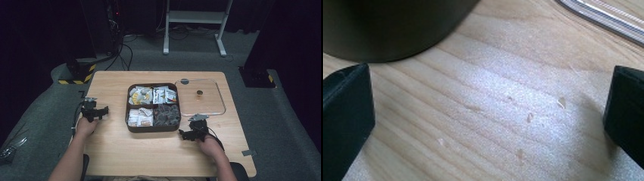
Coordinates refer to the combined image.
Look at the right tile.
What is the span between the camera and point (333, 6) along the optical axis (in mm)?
82

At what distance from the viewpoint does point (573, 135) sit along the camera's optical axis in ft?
0.378

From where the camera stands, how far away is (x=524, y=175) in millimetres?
108

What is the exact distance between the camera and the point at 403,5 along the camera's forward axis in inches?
3.55

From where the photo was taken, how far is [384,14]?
90 mm

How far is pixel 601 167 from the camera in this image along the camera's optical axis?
0.111m

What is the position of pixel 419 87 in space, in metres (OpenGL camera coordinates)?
(-0.029, 0.001, -0.119)

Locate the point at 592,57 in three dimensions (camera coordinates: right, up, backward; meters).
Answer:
(0.051, 0.016, -0.130)

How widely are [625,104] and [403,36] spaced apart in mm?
83

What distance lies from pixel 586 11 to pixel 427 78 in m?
0.087

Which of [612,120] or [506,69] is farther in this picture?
[506,69]

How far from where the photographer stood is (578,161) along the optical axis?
0.366 ft

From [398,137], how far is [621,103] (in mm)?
82

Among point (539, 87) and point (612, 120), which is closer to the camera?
point (612, 120)

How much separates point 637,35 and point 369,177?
13.7cm

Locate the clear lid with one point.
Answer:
(624,19)

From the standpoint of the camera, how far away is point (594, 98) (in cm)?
12.2
